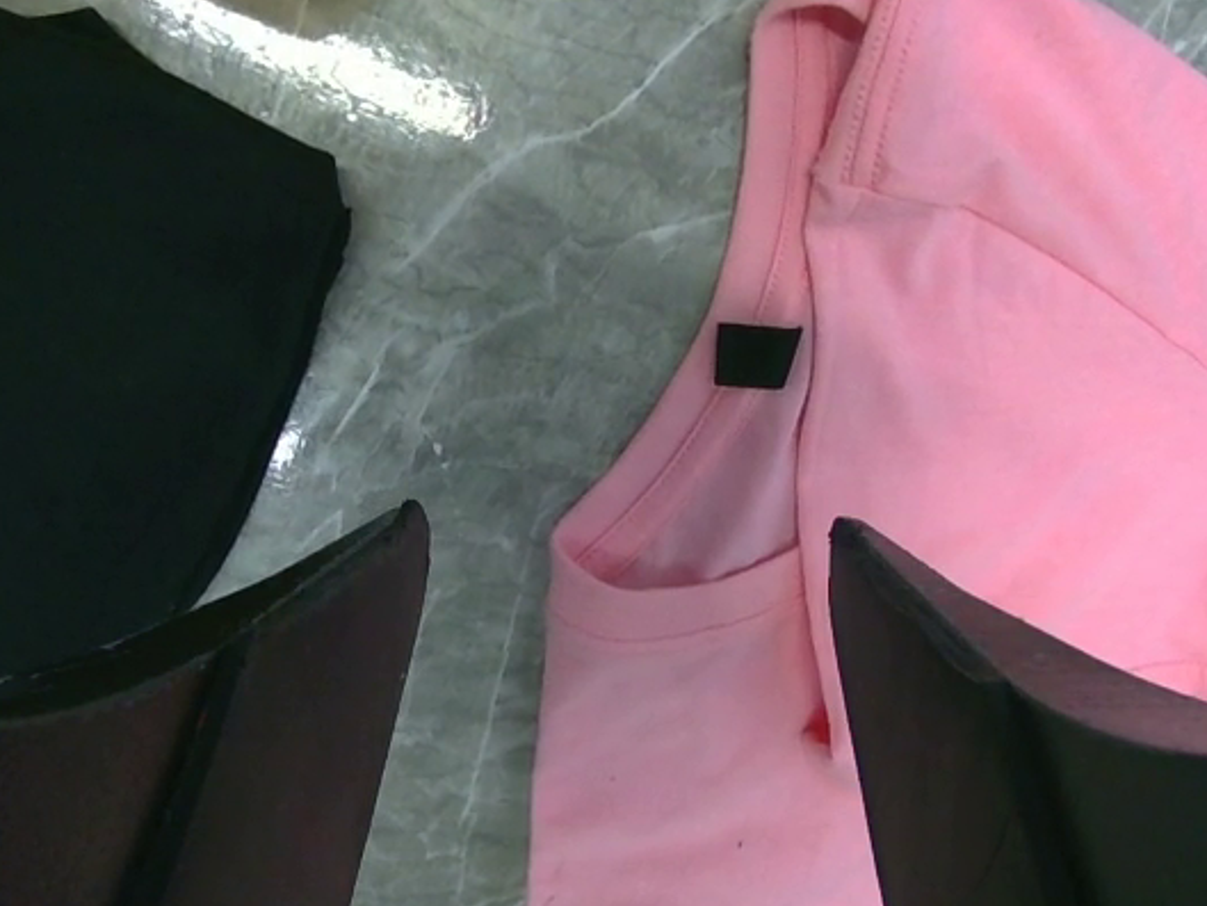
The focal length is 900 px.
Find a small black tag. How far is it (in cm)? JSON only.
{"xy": [751, 354], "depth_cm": 22.5}
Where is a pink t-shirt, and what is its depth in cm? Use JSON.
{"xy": [1091, 370], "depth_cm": 25.5}
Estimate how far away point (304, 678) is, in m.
0.10
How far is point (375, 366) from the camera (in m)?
0.21
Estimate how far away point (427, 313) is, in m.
0.21
